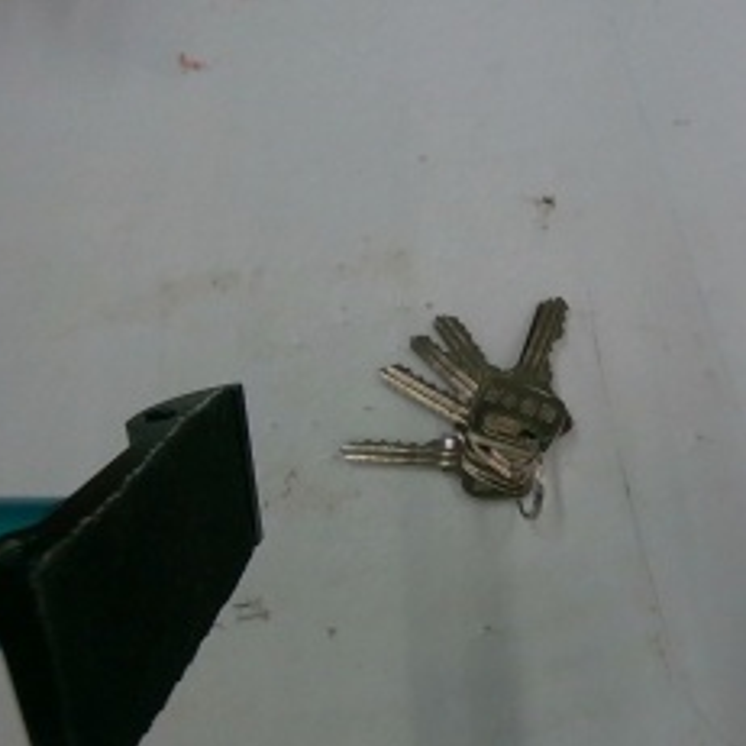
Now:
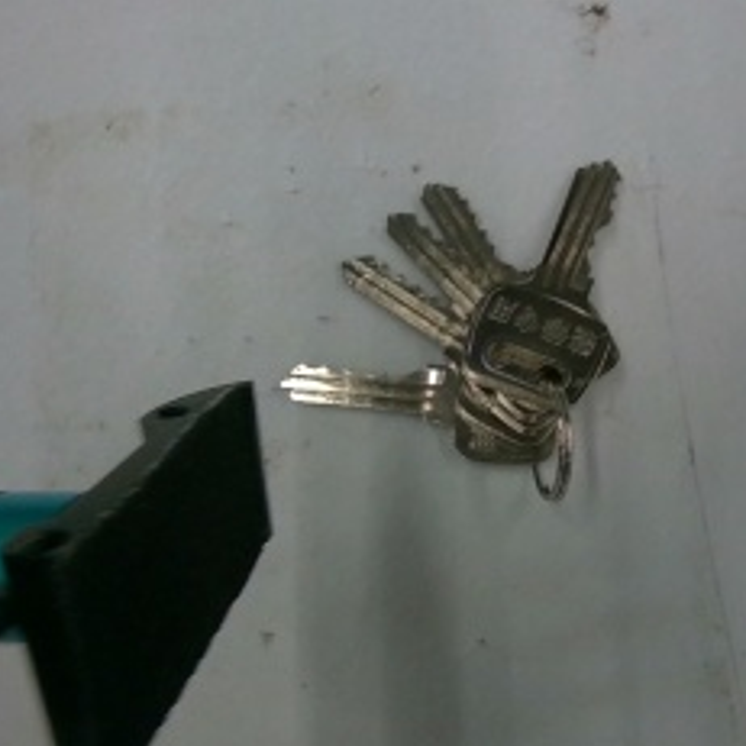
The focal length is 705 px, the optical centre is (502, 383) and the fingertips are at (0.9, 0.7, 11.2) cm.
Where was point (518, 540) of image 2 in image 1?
[510, 553]
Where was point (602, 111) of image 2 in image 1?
[553, 265]
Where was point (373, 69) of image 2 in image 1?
[397, 241]
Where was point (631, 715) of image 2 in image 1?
[597, 674]
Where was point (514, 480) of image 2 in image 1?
[505, 511]
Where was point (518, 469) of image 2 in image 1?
[507, 503]
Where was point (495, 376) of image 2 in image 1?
[490, 437]
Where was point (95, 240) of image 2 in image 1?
[204, 359]
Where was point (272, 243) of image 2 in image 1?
[331, 358]
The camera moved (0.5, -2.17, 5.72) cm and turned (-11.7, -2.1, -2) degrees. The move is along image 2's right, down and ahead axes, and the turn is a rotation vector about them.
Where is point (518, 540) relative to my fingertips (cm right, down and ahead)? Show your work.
Match in image 1: (510, 553)
Lens distortion: small
With the camera's turn undone = (510, 553) rotated by (11.7, 2.1, 2) degrees = (532, 407)
Disparity in y = 407 − 540 = -133 px
Pixels from centre = 407 − 383 = 24 px
Depth = (focal length × move down − pixels from centre × move ahead) ÷ disparity = (705 × (-2.17) − 24 × 5.72) ÷ (-133) = (-1529.85 − 137.28) ÷ (-133) = -1667.13 ÷ (-133) = 12.5 cm
Right of the camera = (x − centre x) × depth ÷ focal length = (518 − 502) × 12.5 ÷ 705 = 0.3 cm
Down from the camera = (y − centre y) × depth ÷ focal length = (540 − 383) × 12.5 ÷ 705 = 2.8 cm
Offset = (right, down, depth) − fingertips = (0.3, 2.8, 12.5) − (0.9, 0.7, 11.2) = (-0.6, 2.1, 1.3) cm
If I closed now, would that point be between the fingertips? no
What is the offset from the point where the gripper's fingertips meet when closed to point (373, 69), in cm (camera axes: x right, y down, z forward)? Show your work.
Match in image 1: (397, 241)
Lens distortion: small
With the camera's turn undone = (397, 241) rotated by (11.7, 2.1, 2) degrees = (425, 80)
Disparity in x = 425 − 373 = 52 px
Pixels from centre = 425 − 502 = -77 px
Depth = (focal length × move right − pixels from centre × move ahead) ÷ disparity = (705 × 0.5 − (-77) × 5.72) ÷ 52 = (352.5 − (-440.44)) ÷ 52 = 792.94 ÷ 52 = 15.2 cm
Right of the camera = (x − centre x) × depth ÷ focal length = (373 − 502) × 15.2 ÷ 705 = -2.8 cm
Down from the camera = (y − centre y) × depth ÷ focal length = (69 − 383) × 15.2 ÷ 705 = -6.8 cm
Offset = (right, down, depth) − fingertips = (-2.8, -6.8, 15.2) − (0.9, 0.7, 11.2) = (-3.7, -7.5, 4.0) cm
If I closed now, would that point be between the fingertips? no
